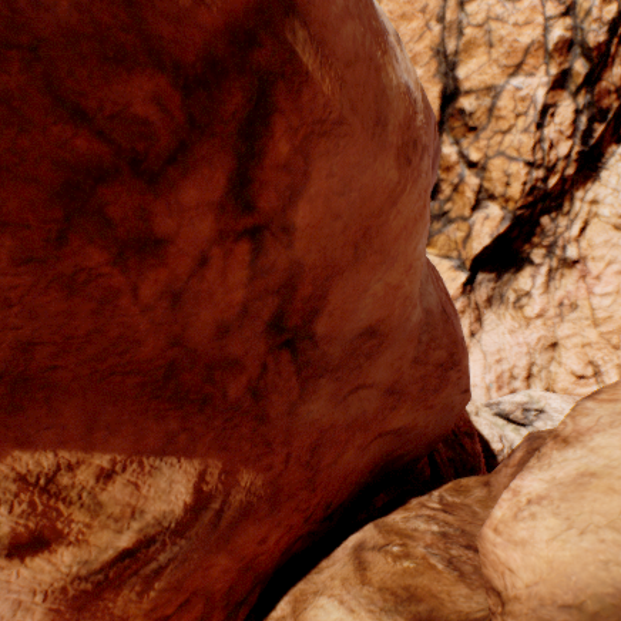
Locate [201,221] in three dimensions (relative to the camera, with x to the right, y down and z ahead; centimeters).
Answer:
(-81, -65, 350)

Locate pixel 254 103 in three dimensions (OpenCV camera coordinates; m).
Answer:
(-0.39, -1.43, 3.32)

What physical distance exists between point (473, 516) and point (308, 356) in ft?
12.9

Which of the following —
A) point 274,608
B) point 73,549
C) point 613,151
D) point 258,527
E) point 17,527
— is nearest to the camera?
point 17,527

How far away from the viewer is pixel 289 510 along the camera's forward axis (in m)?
5.70

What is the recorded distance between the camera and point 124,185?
9.96ft

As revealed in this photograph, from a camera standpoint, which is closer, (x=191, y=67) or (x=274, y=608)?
(x=191, y=67)

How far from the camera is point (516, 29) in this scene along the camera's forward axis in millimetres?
20579

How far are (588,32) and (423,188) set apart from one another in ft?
68.5

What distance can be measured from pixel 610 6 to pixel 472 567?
24.1 meters

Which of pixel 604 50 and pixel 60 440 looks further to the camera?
pixel 604 50

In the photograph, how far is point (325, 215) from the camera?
4326 millimetres

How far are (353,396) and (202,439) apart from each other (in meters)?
2.33

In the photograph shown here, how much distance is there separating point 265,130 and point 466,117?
21.7 metres

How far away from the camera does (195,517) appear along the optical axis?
4473mm

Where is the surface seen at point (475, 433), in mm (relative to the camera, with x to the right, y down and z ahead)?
(6859, 5180, 18490)

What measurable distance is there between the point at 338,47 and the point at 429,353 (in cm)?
517

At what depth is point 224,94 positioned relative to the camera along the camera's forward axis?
3.16m

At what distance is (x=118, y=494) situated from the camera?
156 inches

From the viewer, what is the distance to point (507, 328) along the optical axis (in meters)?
24.1

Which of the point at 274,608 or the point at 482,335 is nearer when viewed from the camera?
the point at 274,608

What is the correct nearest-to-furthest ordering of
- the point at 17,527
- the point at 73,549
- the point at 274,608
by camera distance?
1. the point at 17,527
2. the point at 73,549
3. the point at 274,608

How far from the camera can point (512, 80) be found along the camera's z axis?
69.3 ft
